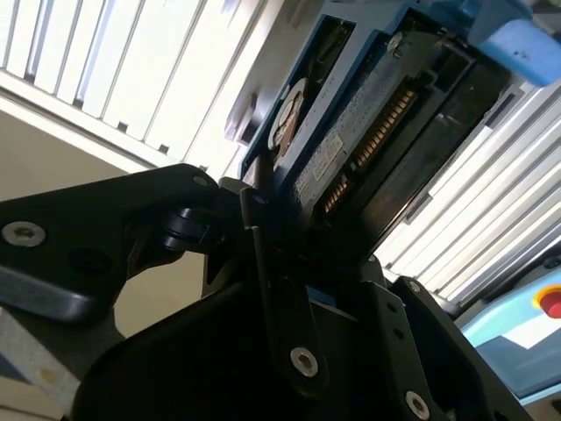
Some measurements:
Determine the additional camera distance of the surface at (41, 132) over the surface at (112, 188). A rough figure will do.
Answer: 23 cm
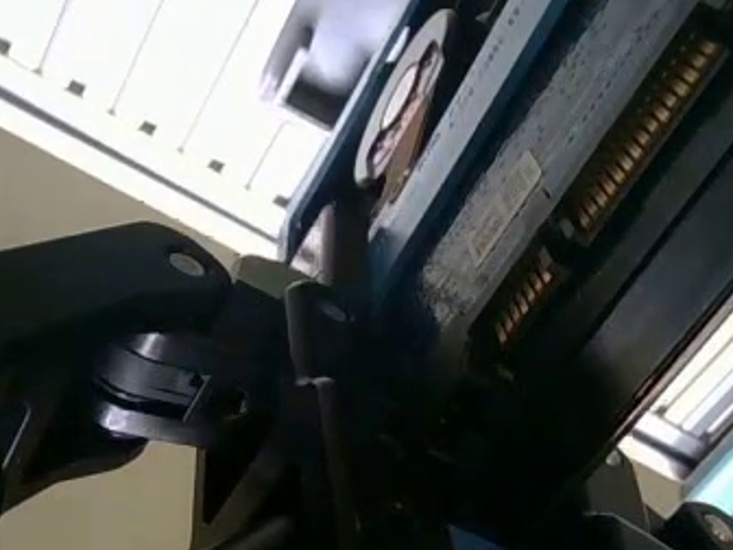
Determine the additional camera distance of the surface at (398, 319) over the surface at (622, 278). A rough figure will do.
Answer: 3 cm
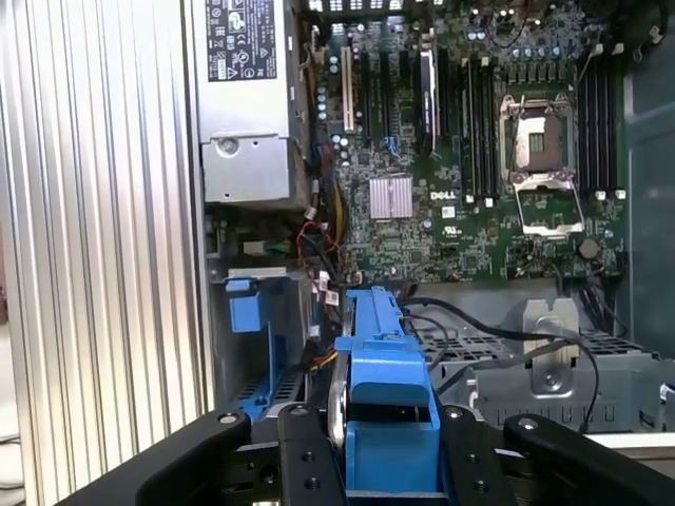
Determine the additional camera distance of the surface at (95, 75) over the surface at (247, 299). A rough figure will do.
Answer: 15 cm
